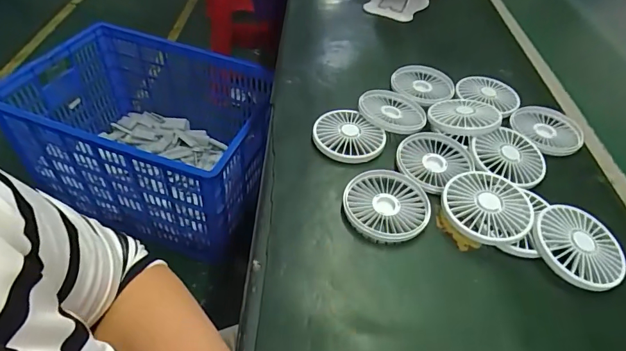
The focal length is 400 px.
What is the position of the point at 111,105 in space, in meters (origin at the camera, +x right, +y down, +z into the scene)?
(-0.659, -0.230, 1.319)

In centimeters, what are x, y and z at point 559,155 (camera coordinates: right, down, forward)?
(31.6, -2.5, 51.5)

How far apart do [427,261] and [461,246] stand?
1.59 inches

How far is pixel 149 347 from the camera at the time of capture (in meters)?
0.25

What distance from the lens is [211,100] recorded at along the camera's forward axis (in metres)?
1.36

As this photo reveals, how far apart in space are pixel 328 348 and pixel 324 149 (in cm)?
22.8

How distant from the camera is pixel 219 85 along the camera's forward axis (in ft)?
4.26

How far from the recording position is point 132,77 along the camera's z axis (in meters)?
1.29

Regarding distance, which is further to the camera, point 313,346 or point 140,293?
point 313,346

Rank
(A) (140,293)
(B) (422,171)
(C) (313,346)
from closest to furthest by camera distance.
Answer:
(A) (140,293)
(C) (313,346)
(B) (422,171)

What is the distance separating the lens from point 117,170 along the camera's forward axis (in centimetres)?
98.3

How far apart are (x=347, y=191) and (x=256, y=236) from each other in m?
0.11

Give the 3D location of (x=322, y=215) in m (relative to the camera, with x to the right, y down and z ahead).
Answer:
(0.010, 0.041, 0.412)

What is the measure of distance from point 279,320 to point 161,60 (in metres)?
1.10

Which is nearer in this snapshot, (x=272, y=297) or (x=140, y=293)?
(x=140, y=293)

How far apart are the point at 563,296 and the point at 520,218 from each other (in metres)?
0.08

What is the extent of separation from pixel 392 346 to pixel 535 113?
1.329 feet

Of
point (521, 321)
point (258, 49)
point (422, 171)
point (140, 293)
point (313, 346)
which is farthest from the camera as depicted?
point (258, 49)

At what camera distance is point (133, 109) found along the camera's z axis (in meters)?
1.40

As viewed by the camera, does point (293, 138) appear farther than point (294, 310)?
Yes

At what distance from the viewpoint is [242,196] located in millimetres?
1138

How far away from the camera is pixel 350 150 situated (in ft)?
1.60

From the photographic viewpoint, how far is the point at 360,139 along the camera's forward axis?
487 millimetres
